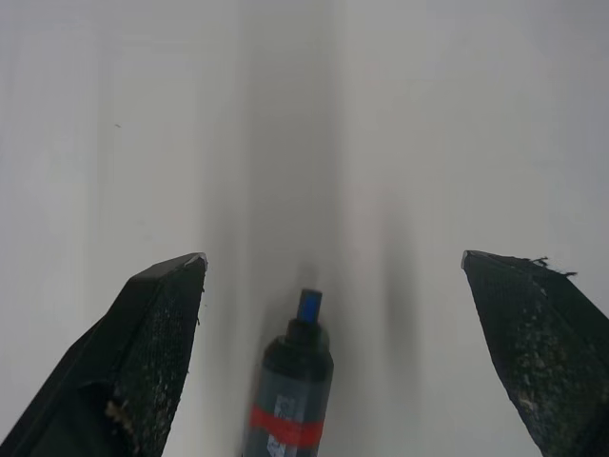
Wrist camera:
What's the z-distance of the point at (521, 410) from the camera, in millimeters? Roughly 78 mm.
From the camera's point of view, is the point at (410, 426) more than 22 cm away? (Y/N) N.
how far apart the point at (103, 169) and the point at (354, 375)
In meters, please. I'd say 0.170 m.
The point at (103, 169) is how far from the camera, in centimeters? Its depth is about 20.3 cm.
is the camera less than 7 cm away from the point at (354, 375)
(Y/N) N.
